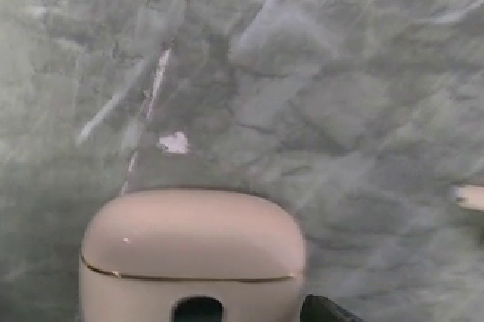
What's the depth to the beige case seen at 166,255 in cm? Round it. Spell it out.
thirteen centimetres
